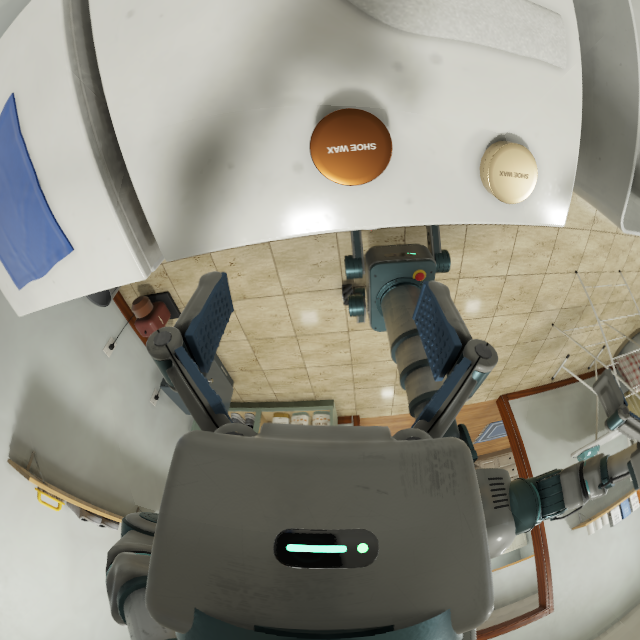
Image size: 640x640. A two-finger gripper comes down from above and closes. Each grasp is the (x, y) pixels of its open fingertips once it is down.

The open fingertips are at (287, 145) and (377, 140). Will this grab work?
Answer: No

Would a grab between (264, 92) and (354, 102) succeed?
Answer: No

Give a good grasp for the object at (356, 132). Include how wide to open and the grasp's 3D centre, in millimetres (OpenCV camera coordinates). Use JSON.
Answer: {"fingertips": [[313, 168], [386, 122]], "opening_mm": 90, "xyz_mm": [29, -175, 233]}

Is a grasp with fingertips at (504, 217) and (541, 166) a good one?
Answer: No

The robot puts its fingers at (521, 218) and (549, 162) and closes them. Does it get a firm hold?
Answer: No

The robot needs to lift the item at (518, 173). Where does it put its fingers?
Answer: [[494, 202], [517, 138]]

